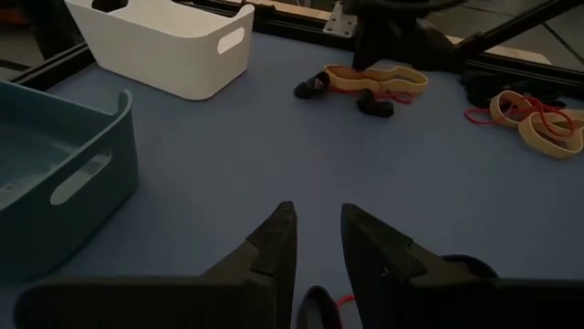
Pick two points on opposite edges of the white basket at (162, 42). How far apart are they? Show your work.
True size: about 19.7 cm
Opposite edges: (88, 44), (248, 53)
Size in the image = sqrt((248 - 88)^2 + (53 - 44)^2) = 160 px
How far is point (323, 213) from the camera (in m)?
0.26
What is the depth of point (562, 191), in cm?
31.4
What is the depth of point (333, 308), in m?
0.19
